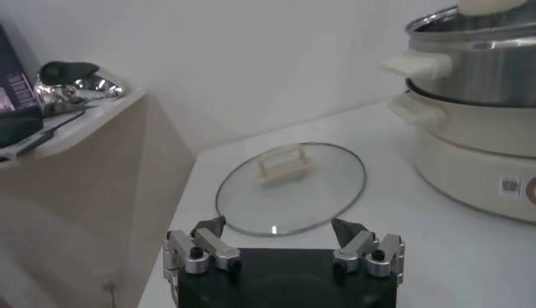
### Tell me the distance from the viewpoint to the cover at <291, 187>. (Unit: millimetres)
496 millimetres from the camera.

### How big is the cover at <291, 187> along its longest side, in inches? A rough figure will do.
close to 11 inches

